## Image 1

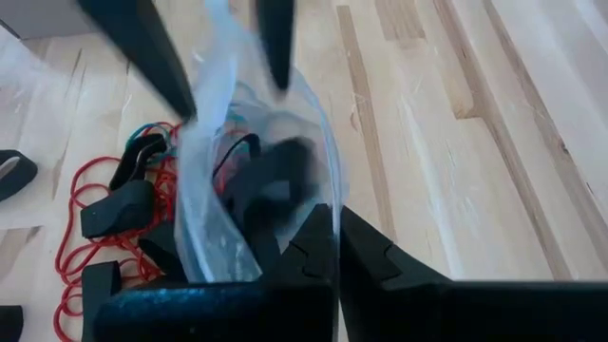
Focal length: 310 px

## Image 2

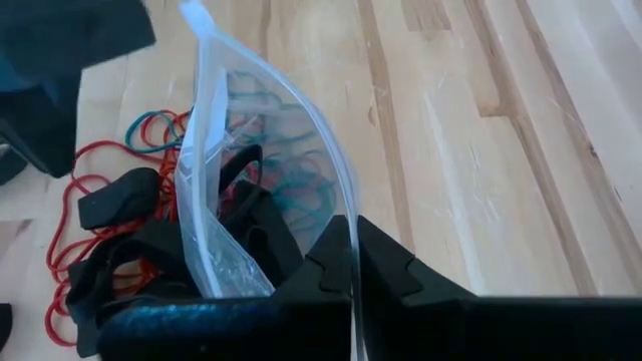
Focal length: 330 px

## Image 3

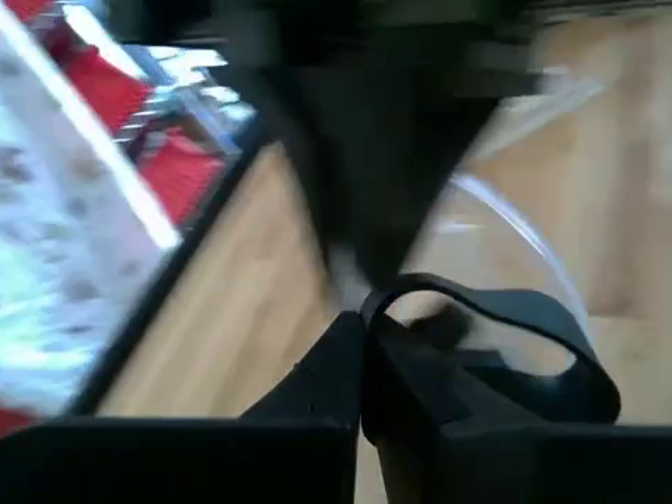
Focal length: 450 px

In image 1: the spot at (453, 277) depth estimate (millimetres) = 225
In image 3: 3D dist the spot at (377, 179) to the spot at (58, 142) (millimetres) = 1377
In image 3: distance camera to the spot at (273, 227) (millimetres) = 455
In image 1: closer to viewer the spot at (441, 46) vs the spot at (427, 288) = spot at (427, 288)
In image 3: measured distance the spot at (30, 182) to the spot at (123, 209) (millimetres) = 251
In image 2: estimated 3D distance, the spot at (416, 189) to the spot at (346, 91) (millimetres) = 105
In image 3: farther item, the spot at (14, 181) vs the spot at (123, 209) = spot at (123, 209)
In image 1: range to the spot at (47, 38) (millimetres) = 323
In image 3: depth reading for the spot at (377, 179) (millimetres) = 108
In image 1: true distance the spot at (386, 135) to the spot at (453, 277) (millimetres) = 126
